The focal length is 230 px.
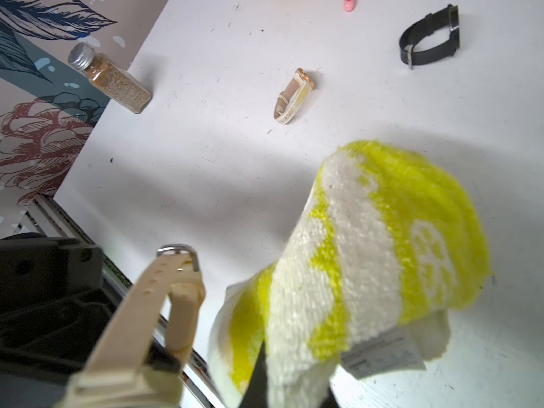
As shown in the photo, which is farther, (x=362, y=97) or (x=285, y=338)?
(x=362, y=97)

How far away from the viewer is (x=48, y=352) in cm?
10.1

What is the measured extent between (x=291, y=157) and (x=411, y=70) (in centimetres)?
17.9

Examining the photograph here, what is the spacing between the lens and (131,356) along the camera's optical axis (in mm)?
69

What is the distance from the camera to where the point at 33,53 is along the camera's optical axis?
0.484 meters

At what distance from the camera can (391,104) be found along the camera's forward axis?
0.885 ft

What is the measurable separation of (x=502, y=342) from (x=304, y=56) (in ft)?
1.272

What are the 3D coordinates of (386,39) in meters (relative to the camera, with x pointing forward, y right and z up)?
(0.294, 0.154, 0.206)

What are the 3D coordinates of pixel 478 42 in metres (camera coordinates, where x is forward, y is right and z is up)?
(0.245, 0.239, 0.174)

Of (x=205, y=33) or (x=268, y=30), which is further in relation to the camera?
(x=205, y=33)

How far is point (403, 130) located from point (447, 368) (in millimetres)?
225

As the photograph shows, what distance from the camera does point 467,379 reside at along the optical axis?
18.4 cm

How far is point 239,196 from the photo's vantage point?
0.329 meters

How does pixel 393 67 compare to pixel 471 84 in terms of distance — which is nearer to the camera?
pixel 471 84

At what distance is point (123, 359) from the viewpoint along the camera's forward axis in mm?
69

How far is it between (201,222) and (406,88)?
1.050 ft

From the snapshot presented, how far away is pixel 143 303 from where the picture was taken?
0.084 meters

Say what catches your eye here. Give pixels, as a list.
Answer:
- yellow-and-white cloth (371, 247)
